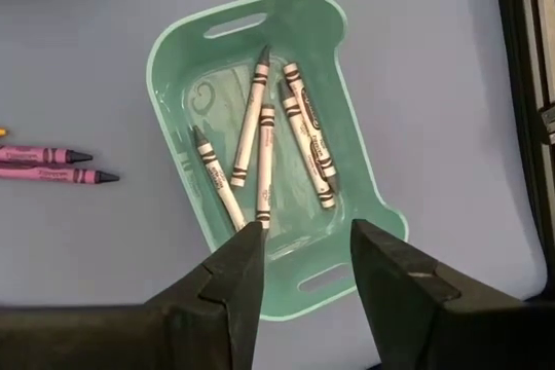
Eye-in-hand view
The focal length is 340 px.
Distance of the teal tray seen at (301, 231) from the lens (inches)? Its depth is about 9.2in.
